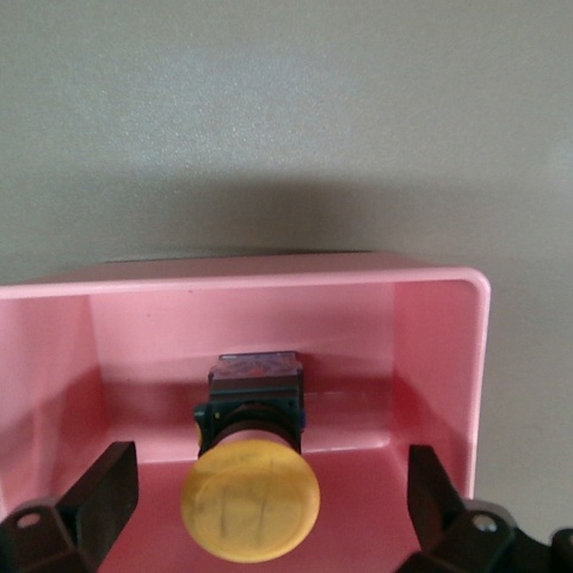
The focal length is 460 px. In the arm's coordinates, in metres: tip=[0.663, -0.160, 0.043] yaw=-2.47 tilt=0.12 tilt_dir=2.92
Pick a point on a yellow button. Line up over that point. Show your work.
Yellow button: pixel (251, 499)
Spot straight below the gripper: (277, 456)
Offset right in the picture ≈ -0.007 m
Offset up in the picture ≈ 0.011 m, after correcting for the viewing angle (in raw pixels, the point is below the landing spot)
Picture right, in the arm's axes = (cos(yaw), sin(yaw)) = (cos(-2.47), sin(-2.47)) = (-0.783, -0.622)
Picture up, in the arm's axes = (-sin(yaw), cos(yaw)) = (0.622, -0.783)
Move = offset right * picture right + offset up * picture up = -0.007 * (-0.783, -0.622) + 0.011 * (0.622, -0.783) = (0.012, -0.004) m
Target = tip + move = (0.663, -0.160) + (0.012, -0.004) = (0.675, -0.164) m
Length of the move = sqrt(0.012^2 + (-0.004)^2) = 0.013 m
Lined up to begin with (within 0.02 m)? 0.013 < 0.02, so yes
